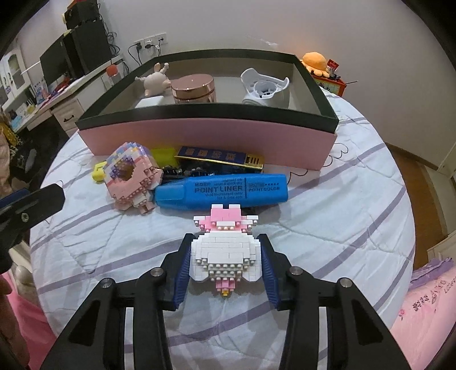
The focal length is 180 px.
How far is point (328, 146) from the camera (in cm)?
12.9
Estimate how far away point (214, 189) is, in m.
0.13
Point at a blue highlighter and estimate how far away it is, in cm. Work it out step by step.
Location: (222, 191)
Endpoints: (219, 174), (221, 203)
Span in pixels = sqrt((221 - 219)^2 + (203 - 174)^2) = 29 px
Actual span: about 2.1 cm
Distance = focal length * actual span / span in pixels = 180 * 2.1 / 29 = 13.0 cm
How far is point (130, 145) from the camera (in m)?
0.13
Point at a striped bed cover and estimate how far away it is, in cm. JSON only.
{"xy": [328, 228], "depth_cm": 12.3}
